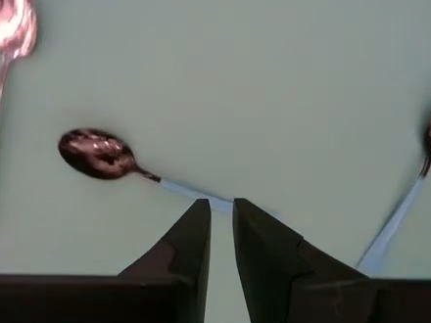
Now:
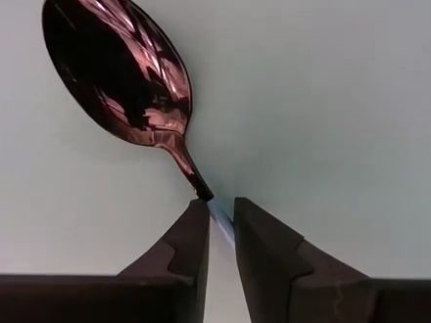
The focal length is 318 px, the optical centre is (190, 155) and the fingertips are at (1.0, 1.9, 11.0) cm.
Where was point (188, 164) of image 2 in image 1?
[150, 174]
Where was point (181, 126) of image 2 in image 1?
[132, 159]
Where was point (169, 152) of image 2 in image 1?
[137, 172]
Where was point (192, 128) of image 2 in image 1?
[136, 157]
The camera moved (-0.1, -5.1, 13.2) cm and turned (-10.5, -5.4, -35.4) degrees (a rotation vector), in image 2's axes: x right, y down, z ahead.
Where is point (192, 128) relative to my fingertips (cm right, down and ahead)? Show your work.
Same point in image 1: (136, 157)
Lens distortion: small
Without the rotation = (136, 157) rotated by (10.5, 5.4, 35.4) degrees = (190, 79)
Disparity in y = 79 − 128 = -49 px
Pixels from centre = 79 − 155 = -76 px
Depth = (focal length × move down − pixels from centre × move ahead) / disparity = (318 × (-5.1) − (-76) × 13.2) / (-49) = (-1621.8 − (-1003.2)) / (-49) = -618.6 / (-49) = 12.6 cm
Right of the camera = (x − centre x) × depth / focal length = (192 − 190) × 12.6 / 318 = 0.1 cm
Down from the camera = (y − centre y) × depth / focal length = (128 − 155) × 12.6 / 318 = -1.1 cm
From the fingertips = (right, down, depth) − fingertips = (0.1, -1.1, 12.6) − (1.0, 1.9, 11.0) = (-0.9, -3.0, 1.6) cm
If I closed now, would that point be between the fingertips? no
